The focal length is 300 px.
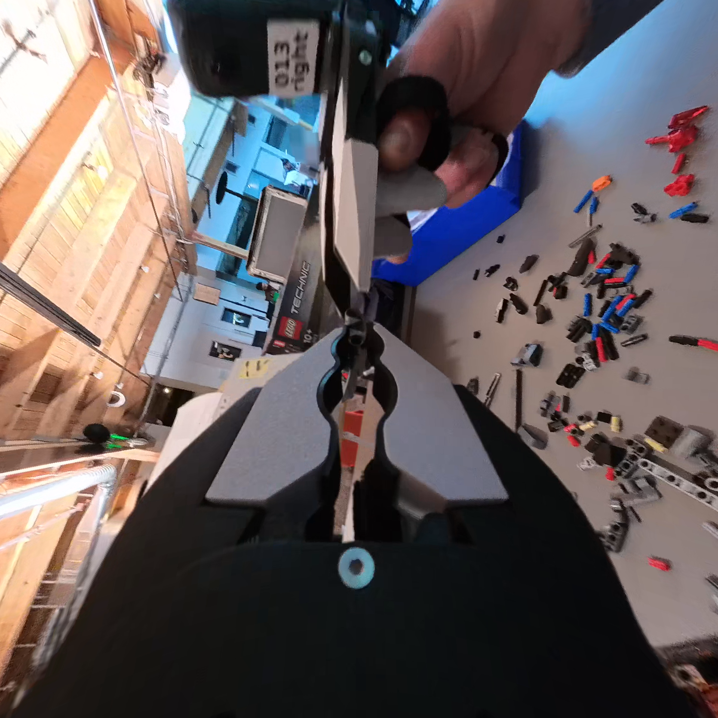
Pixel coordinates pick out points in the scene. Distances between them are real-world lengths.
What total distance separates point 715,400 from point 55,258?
17.704 feet

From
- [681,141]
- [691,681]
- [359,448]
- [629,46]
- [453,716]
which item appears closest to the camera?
[453,716]

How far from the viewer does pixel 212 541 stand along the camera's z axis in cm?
5.6

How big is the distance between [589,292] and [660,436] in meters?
0.148

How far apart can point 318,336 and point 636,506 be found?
1.571 feet

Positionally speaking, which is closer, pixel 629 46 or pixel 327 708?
pixel 327 708

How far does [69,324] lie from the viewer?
356.0 centimetres

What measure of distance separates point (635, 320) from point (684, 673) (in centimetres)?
23.0

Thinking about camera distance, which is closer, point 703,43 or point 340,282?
point 340,282

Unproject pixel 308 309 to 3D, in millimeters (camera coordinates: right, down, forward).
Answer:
(-98, -95, 582)

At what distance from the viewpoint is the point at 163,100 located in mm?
3458

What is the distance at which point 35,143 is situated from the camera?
9.611 ft

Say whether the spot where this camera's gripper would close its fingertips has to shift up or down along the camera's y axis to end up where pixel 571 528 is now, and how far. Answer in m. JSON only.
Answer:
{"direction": "down", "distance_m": 0.048}

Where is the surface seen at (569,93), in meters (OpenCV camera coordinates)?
(0.277, -0.349, 0.397)

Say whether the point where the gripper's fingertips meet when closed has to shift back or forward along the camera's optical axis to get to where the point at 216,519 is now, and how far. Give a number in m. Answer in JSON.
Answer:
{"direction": "back", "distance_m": 0.092}

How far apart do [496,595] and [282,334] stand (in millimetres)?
534

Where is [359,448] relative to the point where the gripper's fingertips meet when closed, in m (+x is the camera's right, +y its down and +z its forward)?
(0.002, 0.220, 0.538)

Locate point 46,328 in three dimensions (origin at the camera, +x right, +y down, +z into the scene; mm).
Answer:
(-3727, -369, 3598)

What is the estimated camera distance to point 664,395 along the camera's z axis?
8.95 inches

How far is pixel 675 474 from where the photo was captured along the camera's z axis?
204 mm

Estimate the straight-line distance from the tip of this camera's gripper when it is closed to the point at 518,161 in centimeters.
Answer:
44.0

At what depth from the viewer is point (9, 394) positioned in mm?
3336

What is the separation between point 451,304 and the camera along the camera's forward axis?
517mm

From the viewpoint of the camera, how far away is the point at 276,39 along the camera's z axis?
0.167m

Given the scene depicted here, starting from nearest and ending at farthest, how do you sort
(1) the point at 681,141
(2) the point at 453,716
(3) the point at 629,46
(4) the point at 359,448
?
1. (2) the point at 453,716
2. (1) the point at 681,141
3. (3) the point at 629,46
4. (4) the point at 359,448

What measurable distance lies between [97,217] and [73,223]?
0.371m

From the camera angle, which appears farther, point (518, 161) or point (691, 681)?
point (518, 161)
